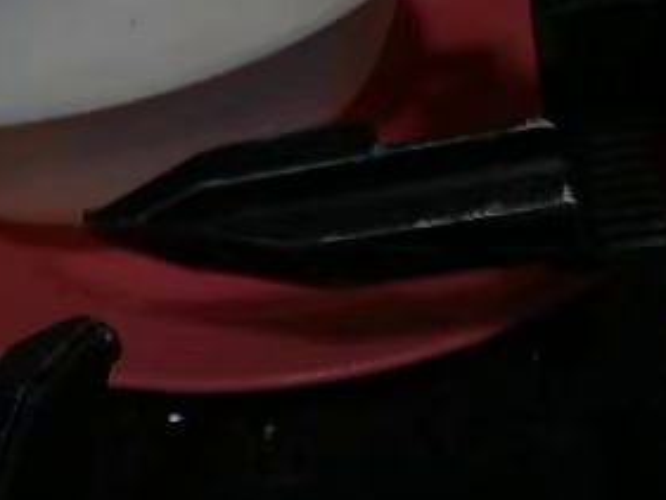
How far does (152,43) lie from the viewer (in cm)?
25.6

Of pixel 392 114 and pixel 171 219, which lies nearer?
pixel 171 219

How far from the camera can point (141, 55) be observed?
0.255m

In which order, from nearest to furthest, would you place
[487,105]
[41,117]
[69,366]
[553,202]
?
[69,366], [553,202], [41,117], [487,105]

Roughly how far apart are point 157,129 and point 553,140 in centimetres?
7.4

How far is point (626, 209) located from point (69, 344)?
0.074 meters

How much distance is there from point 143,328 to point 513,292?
0.068m

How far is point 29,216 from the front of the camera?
0.653 feet

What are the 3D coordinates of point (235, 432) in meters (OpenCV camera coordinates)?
(-0.017, 0.033, 0.178)

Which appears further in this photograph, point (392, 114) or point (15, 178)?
point (392, 114)

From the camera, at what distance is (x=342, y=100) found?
207mm

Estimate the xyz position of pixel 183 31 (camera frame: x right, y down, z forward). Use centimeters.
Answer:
(-4.0, -5.8, 25.6)

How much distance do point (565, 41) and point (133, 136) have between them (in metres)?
0.082

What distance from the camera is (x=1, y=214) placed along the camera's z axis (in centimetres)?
20.4

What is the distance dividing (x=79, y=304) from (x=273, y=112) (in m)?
0.054

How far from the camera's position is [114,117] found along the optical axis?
0.166 metres

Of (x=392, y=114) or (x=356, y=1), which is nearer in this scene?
(x=356, y=1)

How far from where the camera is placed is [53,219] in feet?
0.653

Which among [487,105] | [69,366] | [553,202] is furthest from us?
[487,105]

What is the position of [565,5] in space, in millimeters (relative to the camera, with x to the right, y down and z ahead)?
(30, -31, 122)

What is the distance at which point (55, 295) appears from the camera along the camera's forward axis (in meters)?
0.194

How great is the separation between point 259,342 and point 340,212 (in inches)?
1.68

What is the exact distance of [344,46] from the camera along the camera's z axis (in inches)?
7.36
